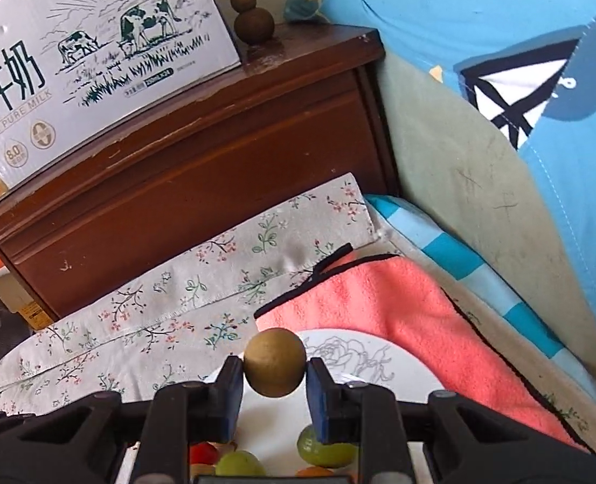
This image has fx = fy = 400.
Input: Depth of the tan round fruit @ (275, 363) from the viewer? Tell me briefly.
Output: Around 13.4 cm.
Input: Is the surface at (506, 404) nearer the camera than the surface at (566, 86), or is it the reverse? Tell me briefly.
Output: Looks like the surface at (566, 86).
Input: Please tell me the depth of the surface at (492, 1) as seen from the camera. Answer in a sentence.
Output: I'd estimate 18.2 cm.
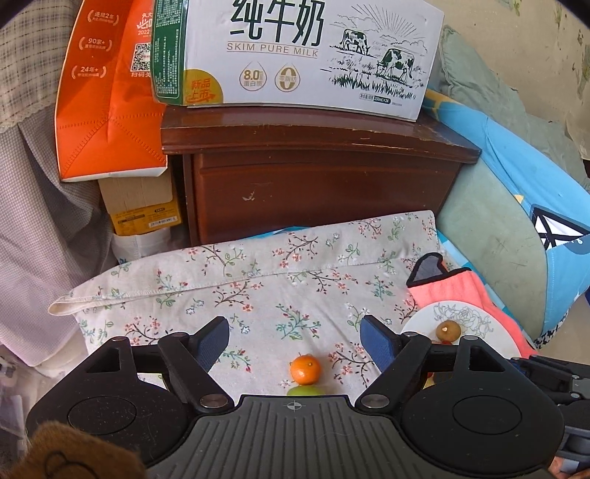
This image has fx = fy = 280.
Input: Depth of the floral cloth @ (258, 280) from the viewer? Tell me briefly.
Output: Around 33.7 cm.
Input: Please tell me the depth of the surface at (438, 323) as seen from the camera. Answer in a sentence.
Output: I'd estimate 30.1 cm.
